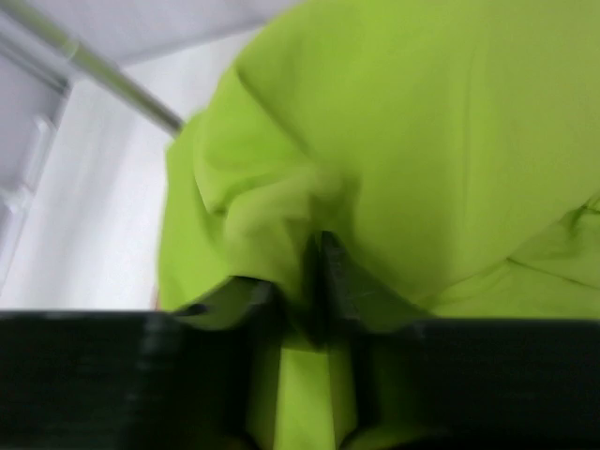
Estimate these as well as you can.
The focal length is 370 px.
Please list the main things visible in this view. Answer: Fabric, a pole, dark gripper jaws, pale background surfaces
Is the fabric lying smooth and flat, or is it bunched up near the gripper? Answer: The fabric is bunched and creased near the gripper.
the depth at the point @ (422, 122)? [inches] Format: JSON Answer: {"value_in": 7.5}
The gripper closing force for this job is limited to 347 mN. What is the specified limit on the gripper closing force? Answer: 347 mN
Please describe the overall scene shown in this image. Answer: A large piece of lime green cloth fills much of the view, with folds gathering near a pair of dark gripper jaws at the bottom. A slender pole extends from the upper left toward the cloth, and pale surfaces are visible behind it. The image is somewhat blurry.
